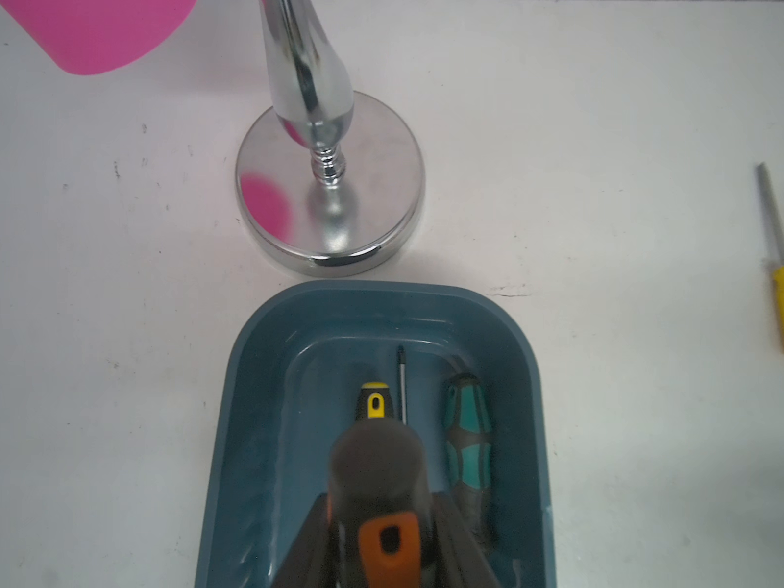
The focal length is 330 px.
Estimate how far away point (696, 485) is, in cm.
22.6
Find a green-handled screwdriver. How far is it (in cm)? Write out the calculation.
Location: (468, 425)
Opposite edges: (448, 465), (490, 462)
Size in the image = sqrt((490 - 448)**2 + (465 - 462)**2) = 42 px
Physical size ~ 2.4 cm
Distance = focal length * physical size / size in the image = 330 * 2.4 / 42 = 18.9 cm
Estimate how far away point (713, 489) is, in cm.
22.6
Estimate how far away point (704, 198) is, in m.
0.28
